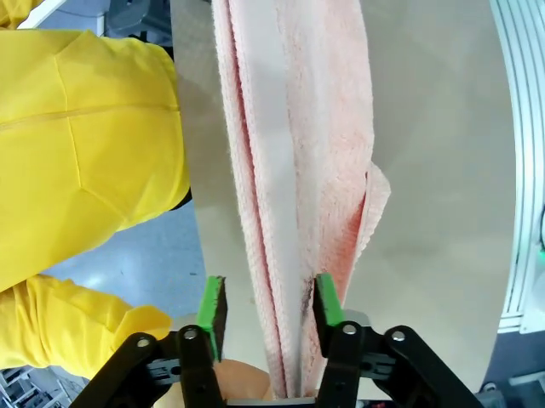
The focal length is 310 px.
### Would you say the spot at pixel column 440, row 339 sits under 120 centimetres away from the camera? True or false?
true

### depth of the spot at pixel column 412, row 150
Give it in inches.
Around 17.8 inches.

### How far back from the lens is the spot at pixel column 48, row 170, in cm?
Approximately 33.1 centimetres.

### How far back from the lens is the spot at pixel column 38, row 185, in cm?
Estimated at 32.0 centimetres.

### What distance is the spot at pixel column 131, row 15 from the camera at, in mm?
It's about 1026 millimetres away.

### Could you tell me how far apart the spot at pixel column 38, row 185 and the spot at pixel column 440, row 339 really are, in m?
~0.716 metres

